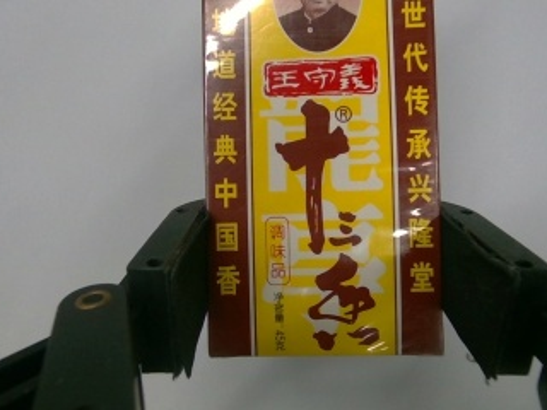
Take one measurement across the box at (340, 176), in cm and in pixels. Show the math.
True span ≈ 5.1 cm
Endpoints: (208, 179), (437, 175)
Apparent span = sqrt((437 - 208)^2 + (179 - 175)^2) = 229 px
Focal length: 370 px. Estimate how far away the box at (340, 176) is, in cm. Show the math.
Depth = focal length * true span / apparent span = 370 * 5.1 / 229 = 8.2 cm
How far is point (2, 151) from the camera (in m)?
0.196
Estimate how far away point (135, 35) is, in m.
0.195
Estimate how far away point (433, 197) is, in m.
0.080
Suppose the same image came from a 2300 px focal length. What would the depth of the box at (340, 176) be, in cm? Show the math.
Depth = focal length * true span / apparent span = 2300 * 5.1 / 229 = 51.2 cm
